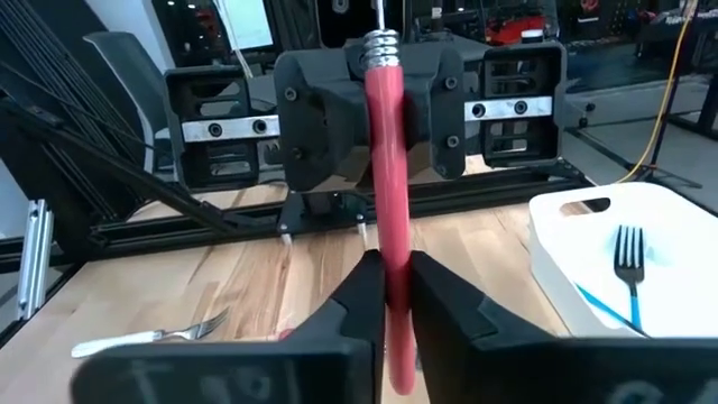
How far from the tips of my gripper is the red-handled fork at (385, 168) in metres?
0.030 meters
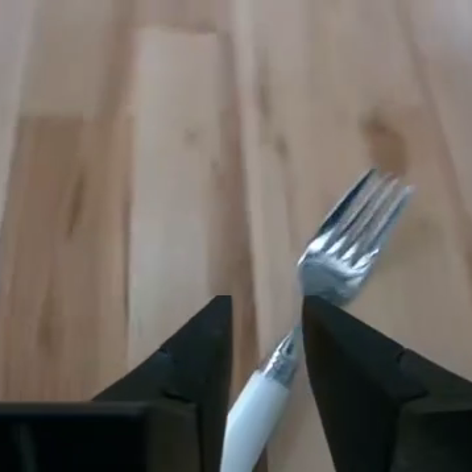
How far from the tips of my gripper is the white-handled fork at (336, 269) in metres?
0.057 meters
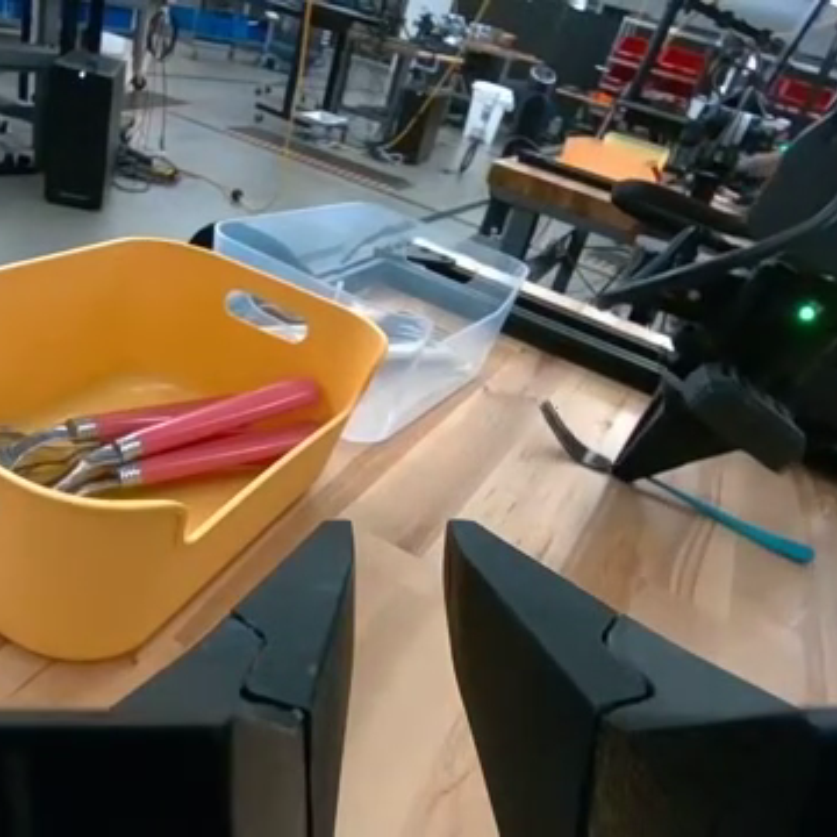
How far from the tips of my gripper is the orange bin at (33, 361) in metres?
0.271 meters
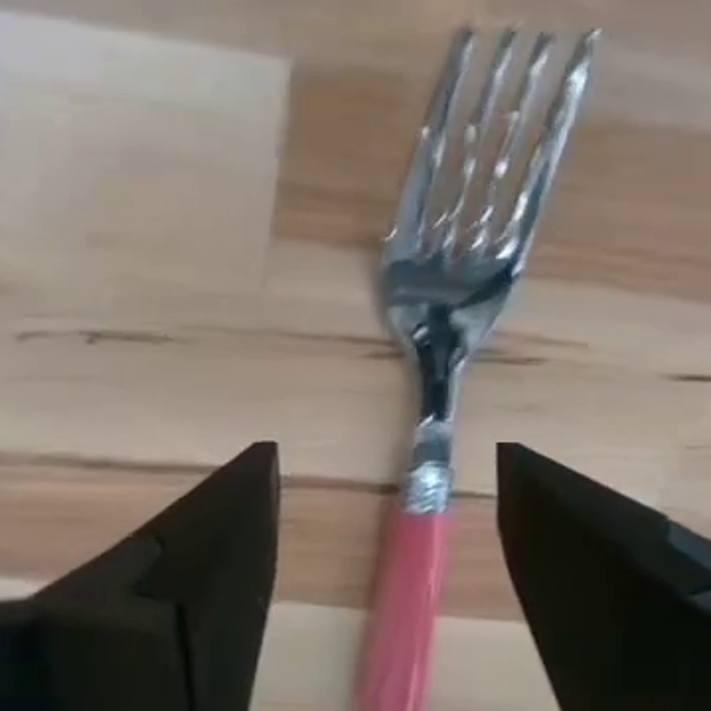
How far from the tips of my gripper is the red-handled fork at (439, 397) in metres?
0.032 meters
